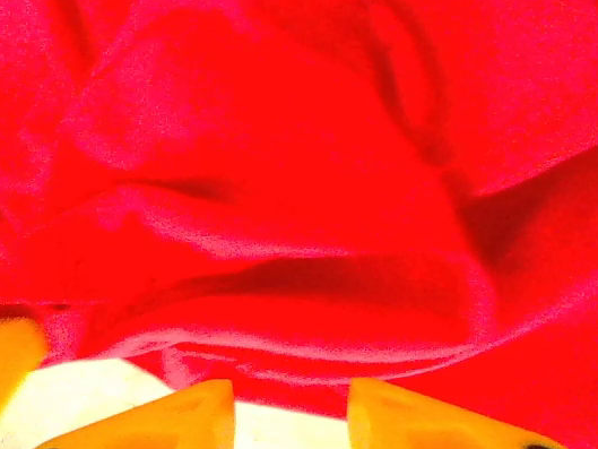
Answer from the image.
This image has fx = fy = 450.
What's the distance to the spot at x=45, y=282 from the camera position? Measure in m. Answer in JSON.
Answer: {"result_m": 0.154}
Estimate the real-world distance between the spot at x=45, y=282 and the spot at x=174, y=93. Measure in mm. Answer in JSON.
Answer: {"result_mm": 82}
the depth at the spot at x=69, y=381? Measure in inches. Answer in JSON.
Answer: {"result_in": 11.5}
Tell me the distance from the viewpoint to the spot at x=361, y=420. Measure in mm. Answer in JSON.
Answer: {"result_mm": 78}
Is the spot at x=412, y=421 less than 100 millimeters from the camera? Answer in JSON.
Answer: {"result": true}
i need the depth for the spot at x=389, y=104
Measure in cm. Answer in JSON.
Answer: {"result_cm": 13.0}
